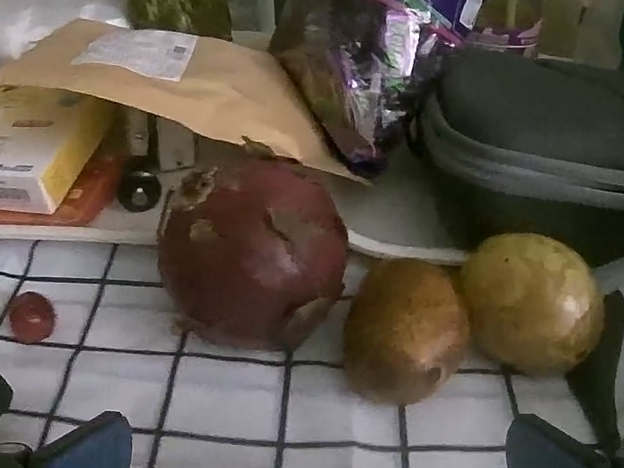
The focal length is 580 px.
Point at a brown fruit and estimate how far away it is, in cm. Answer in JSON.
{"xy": [406, 328], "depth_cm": 20.2}
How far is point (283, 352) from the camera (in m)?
0.238
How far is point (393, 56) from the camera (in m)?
0.278
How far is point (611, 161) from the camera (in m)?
0.221
